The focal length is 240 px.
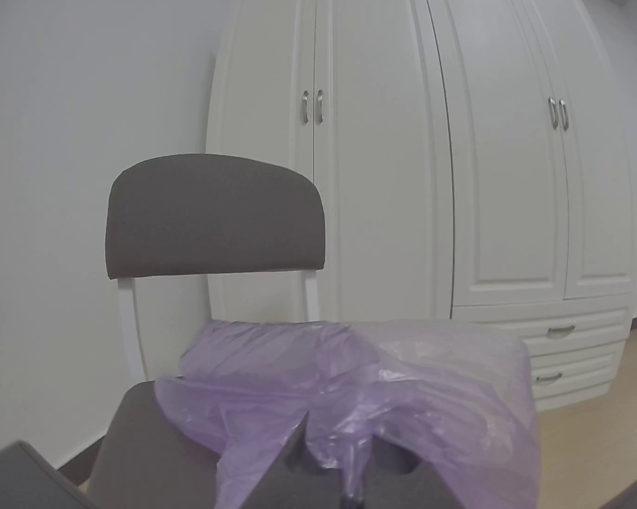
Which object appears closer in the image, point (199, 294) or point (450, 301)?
point (450, 301)

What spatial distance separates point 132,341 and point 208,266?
181 millimetres

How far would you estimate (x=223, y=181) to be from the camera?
0.40 m

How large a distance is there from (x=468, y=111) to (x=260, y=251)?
0.69 metres

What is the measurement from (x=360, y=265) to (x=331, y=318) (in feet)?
0.60

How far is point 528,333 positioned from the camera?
0.55m

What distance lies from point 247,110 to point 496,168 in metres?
0.80

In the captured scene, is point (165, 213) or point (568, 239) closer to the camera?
point (165, 213)

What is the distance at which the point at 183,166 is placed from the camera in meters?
0.37

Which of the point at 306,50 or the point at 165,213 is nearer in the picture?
the point at 165,213

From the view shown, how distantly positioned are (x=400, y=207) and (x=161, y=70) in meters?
1.04

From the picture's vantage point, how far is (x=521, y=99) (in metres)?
0.50

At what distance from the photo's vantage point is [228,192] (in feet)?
1.30

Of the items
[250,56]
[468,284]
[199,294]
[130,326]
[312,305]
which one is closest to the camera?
[130,326]

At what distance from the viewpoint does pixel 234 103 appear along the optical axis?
29.20 inches

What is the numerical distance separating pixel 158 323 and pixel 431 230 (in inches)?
39.08

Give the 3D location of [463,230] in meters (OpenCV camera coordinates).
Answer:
(0.400, -0.070, 0.595)

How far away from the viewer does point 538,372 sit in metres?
0.55

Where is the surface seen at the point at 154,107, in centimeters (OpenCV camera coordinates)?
(-63.6, -55.0, 74.2)

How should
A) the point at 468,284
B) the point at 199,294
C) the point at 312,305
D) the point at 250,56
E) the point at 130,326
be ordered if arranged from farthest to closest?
the point at 199,294 → the point at 250,56 → the point at 468,284 → the point at 312,305 → the point at 130,326

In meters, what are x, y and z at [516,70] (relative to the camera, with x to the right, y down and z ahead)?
(0.609, -0.602, 0.491)

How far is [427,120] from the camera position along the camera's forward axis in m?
0.59

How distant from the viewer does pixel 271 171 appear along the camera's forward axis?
438 mm
